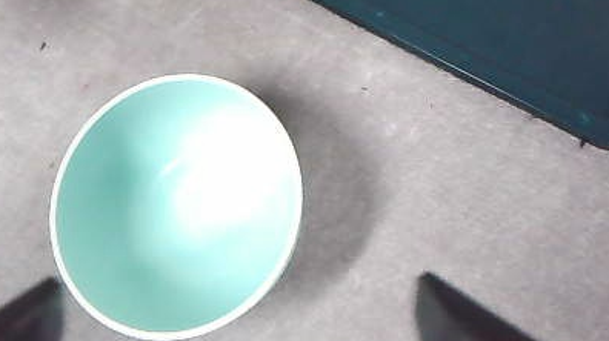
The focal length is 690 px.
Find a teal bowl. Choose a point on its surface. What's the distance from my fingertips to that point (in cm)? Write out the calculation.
Where the fingertips would meet: pixel (243, 298), depth ≈ 12.3 cm
Teal bowl: pixel (176, 217), depth ≈ 36.7 cm
Ahead = object depth − fingertip depth = 36.7 − 12.3 = 24.4 cm
Right of the fingertips ≈ -3.4 cm
Down from the fingertips ≈ 1.6 cm
Total distance = √(ahead² + right² + down²) = √(24.4² + (-3.4)² + 1.6²) = 24.7 cm
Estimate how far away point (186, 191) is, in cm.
37.1
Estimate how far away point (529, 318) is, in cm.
30.5
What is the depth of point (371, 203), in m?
0.340
